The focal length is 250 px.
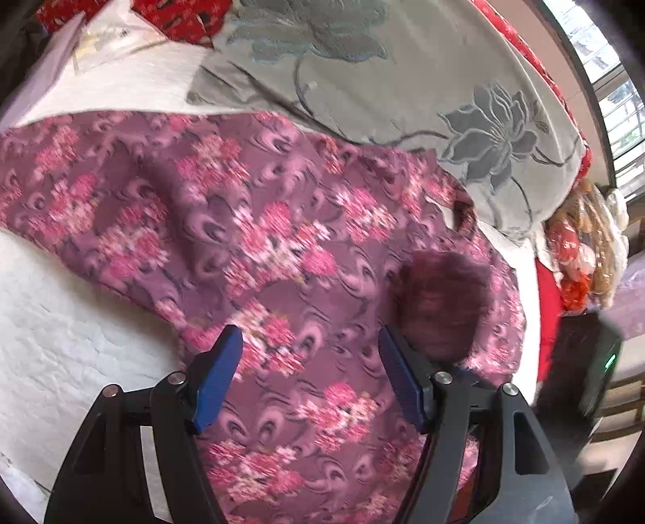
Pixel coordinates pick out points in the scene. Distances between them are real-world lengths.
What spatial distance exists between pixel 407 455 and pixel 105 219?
0.323m

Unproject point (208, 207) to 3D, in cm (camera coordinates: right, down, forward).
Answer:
(-7.0, -3.9, 15.7)

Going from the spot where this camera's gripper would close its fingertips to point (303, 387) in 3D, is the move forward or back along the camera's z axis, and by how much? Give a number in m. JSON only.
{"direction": "forward", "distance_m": 0.025}

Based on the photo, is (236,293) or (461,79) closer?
(236,293)

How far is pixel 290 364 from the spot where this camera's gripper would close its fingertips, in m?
0.044

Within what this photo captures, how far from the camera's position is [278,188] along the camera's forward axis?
0.183 metres

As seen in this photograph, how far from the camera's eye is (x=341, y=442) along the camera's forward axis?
0.501 ft

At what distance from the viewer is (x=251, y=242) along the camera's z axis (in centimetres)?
16.7

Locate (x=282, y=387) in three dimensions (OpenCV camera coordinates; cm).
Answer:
(-1.9, 8.1, 15.0)

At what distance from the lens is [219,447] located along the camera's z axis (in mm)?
119

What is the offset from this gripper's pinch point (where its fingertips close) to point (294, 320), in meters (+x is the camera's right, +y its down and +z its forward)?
(-0.012, 0.003, 0.037)

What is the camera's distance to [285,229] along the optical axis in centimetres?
18.2

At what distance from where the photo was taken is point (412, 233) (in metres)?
0.237

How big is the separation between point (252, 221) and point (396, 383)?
0.138 meters

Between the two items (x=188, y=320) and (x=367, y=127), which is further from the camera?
(x=367, y=127)

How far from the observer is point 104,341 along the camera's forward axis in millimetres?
109

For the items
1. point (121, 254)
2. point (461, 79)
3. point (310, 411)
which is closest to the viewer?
point (121, 254)

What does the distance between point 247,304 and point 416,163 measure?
0.216m

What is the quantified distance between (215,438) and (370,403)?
4.73 inches

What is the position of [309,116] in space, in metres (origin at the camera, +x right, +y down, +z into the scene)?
(-0.002, -0.143, 0.209)

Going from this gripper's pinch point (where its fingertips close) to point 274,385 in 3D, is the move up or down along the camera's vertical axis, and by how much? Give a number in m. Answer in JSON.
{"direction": "down", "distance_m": 0.044}

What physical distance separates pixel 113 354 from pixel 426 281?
0.791ft

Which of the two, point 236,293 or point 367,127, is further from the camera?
point 367,127

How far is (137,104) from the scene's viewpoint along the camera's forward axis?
0.537 feet

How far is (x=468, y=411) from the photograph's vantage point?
2.14 inches

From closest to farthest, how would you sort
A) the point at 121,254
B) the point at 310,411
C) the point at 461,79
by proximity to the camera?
the point at 121,254 → the point at 310,411 → the point at 461,79

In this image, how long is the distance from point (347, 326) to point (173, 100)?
0.889ft
